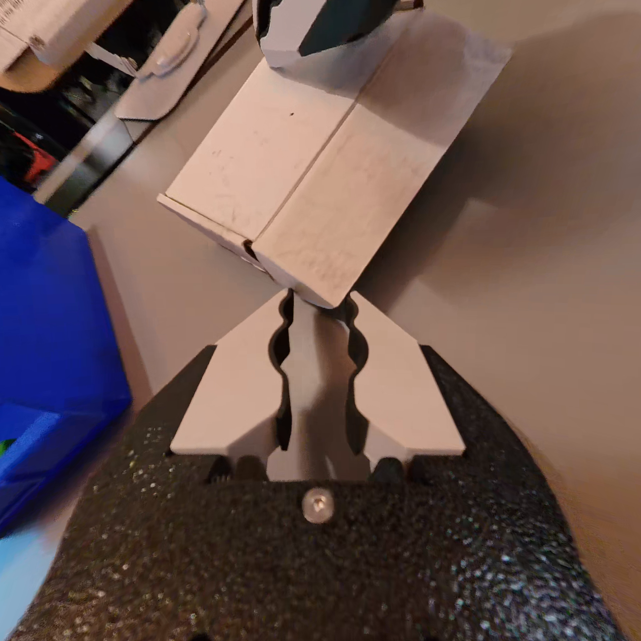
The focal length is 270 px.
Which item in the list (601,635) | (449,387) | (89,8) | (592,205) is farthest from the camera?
(89,8)

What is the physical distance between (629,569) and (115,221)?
456 millimetres

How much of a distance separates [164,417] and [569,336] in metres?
0.155

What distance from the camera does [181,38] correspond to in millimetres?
378

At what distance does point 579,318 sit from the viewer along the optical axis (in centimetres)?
11.5

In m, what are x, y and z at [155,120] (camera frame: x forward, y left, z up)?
(0.357, 0.218, 0.265)

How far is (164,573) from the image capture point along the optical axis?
0.138 ft

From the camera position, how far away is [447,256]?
14.7 cm

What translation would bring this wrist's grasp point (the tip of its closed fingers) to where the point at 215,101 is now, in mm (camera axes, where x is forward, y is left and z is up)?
(153, 119, 234)

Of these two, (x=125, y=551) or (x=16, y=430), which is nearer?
(x=125, y=551)

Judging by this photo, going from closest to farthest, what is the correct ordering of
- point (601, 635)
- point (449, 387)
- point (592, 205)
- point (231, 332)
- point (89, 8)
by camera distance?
point (601, 635) → point (449, 387) → point (231, 332) → point (592, 205) → point (89, 8)

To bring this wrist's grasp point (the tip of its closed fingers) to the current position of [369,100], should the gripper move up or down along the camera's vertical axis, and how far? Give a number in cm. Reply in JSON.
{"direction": "up", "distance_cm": 9.4}

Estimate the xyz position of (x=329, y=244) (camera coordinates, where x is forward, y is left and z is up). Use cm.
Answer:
(12.9, -0.4, 3.6)

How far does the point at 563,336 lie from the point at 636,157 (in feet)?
0.305

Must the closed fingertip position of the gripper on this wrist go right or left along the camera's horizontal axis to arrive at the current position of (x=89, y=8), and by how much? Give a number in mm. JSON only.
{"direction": "left", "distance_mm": 217}

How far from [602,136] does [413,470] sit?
186 millimetres

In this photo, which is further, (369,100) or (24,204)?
(24,204)

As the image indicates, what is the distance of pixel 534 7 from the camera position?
172 mm

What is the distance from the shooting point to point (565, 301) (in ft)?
0.391

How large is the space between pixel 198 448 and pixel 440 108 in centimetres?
17.0

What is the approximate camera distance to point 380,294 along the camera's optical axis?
0.156m

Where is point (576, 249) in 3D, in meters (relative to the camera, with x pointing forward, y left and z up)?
(0.123, -0.117, 0.033)

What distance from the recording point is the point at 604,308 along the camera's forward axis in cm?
11.3

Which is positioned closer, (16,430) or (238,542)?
(238,542)

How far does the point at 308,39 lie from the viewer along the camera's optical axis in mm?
121

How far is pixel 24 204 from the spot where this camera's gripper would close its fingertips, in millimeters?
337

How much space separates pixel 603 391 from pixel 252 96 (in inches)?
9.39
